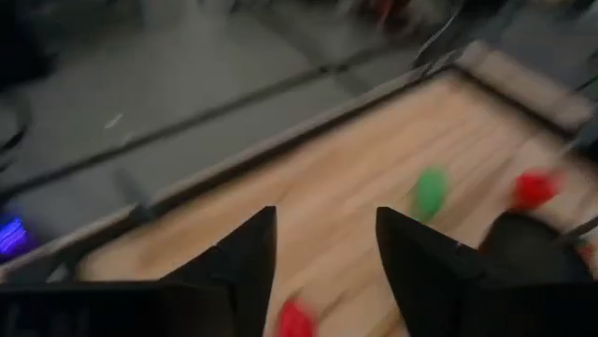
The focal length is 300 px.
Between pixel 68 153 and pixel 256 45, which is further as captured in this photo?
pixel 256 45

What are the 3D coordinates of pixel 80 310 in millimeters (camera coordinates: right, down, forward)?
(-25, 16, 34)

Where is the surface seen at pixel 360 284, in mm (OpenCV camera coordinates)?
(81, 155, 415)

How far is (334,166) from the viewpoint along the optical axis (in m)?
0.54

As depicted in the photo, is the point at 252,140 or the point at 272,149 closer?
the point at 272,149

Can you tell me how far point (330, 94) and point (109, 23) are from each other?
67.50 inches

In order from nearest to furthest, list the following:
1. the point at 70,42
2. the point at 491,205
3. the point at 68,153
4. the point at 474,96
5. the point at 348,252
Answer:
the point at 348,252 → the point at 491,205 → the point at 474,96 → the point at 68,153 → the point at 70,42

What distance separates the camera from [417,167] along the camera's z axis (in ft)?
1.83

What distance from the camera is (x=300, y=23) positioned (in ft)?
8.38

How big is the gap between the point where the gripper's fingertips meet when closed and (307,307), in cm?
31.9

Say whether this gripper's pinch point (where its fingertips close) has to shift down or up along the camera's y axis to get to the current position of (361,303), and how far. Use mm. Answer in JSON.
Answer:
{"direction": "down", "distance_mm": 156}

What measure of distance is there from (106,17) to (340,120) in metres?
2.49

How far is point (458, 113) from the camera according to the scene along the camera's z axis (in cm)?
67.0

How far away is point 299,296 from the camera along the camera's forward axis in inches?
15.57

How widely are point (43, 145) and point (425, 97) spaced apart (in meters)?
1.77

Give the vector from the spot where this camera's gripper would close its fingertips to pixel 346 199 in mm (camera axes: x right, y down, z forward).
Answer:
(63, 27, 387)

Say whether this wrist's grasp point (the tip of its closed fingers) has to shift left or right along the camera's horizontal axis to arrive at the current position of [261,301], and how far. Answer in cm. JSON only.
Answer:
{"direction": "left", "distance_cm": 2.1}

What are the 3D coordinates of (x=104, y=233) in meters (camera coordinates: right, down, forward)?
(-0.266, 0.084, 0.404)

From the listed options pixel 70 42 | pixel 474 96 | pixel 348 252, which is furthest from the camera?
pixel 70 42

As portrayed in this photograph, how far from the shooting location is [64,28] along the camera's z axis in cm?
209.9

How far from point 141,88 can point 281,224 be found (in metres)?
1.77

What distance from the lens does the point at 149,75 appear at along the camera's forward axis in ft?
6.27

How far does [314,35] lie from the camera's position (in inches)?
96.86

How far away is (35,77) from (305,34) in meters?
1.83

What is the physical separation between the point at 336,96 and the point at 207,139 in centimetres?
88.8

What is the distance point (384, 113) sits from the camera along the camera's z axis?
0.64 meters

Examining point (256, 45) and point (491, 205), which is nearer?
point (491, 205)
